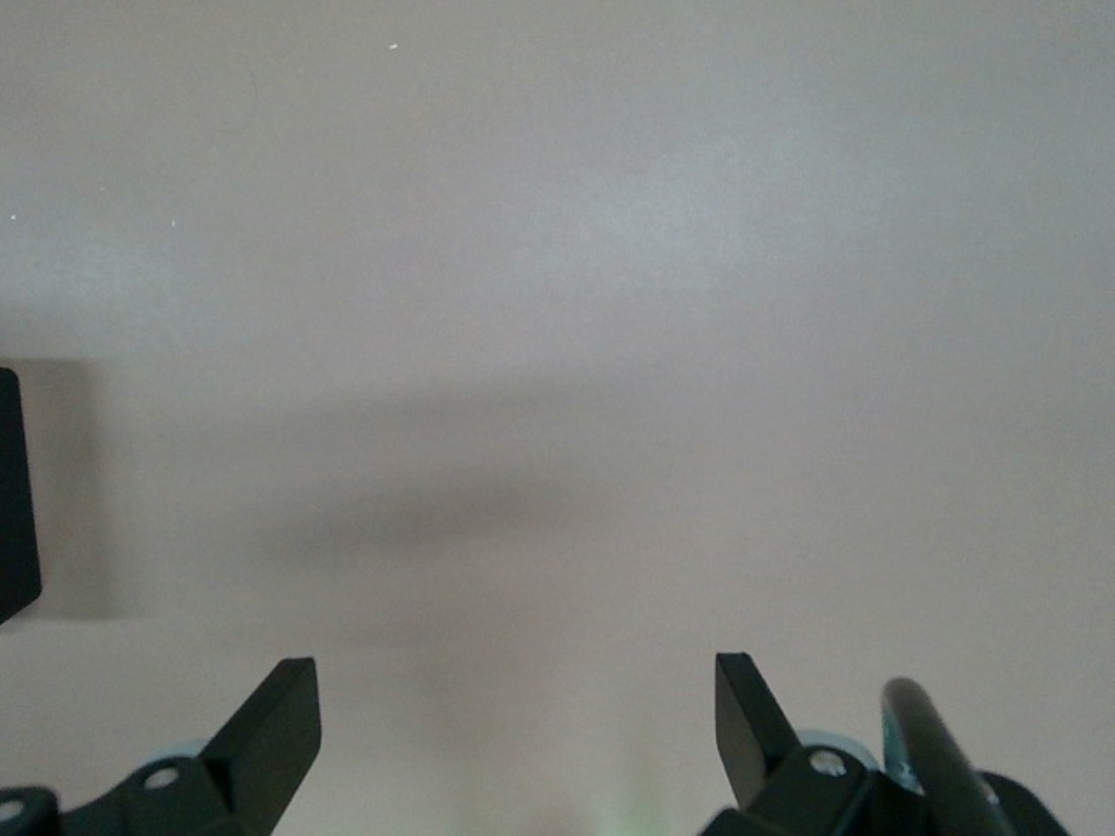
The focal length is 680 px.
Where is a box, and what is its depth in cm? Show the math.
Position in the image: (13, 495)
Endpoints: (20, 397), (20, 610)
Span in the image = 610 - 397 = 213 px
Real span ≈ 19.4 cm
Distance = focal length × real span / span in the image = 680 × 19.4 / 213 = 61.9 cm
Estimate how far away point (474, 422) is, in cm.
60.1
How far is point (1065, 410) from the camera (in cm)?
59.1
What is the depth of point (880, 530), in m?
0.613
